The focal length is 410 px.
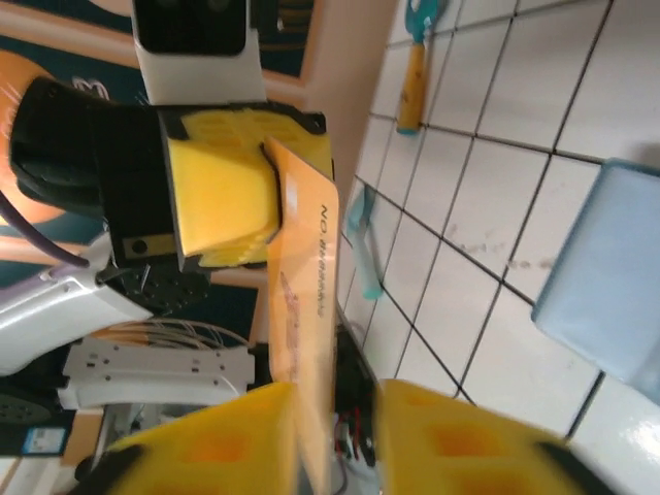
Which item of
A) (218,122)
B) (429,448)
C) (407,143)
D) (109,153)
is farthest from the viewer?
(407,143)

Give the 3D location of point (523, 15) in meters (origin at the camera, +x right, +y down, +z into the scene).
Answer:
(0.158, -0.192, 0.328)

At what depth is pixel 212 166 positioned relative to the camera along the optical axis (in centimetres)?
10.8

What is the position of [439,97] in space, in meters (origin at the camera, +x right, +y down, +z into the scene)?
(0.120, -0.168, 0.442)

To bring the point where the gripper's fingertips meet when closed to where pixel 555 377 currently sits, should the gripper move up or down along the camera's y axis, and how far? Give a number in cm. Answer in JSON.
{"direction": "down", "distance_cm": 4.5}

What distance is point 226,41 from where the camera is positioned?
6.33 inches

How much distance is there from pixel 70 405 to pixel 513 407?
1.374ft

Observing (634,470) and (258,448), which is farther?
(634,470)

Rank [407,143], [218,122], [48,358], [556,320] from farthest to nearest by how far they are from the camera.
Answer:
[407,143], [48,358], [556,320], [218,122]

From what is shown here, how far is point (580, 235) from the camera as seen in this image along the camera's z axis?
0.712 ft

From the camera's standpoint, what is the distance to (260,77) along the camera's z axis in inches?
6.75

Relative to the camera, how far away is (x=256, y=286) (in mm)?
802

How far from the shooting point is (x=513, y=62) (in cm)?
33.3

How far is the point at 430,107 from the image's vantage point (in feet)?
1.497

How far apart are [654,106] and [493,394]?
0.212m

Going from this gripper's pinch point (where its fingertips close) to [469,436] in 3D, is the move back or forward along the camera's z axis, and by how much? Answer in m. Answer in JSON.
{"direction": "back", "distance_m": 0.023}

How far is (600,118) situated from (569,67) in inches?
2.07

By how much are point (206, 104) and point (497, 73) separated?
0.284 metres

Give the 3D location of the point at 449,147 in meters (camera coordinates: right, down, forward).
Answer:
(0.121, -0.105, 0.411)

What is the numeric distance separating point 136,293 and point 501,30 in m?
0.372

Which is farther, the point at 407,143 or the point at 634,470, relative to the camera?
the point at 407,143

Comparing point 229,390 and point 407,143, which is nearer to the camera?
point 229,390

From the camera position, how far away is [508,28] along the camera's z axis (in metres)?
0.345

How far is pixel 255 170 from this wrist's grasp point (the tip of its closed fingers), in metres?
0.060

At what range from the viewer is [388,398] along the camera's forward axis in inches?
3.23

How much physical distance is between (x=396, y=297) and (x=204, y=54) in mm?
367

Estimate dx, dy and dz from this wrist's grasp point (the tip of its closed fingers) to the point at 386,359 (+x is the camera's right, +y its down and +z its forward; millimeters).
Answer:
(65, 93, 390)
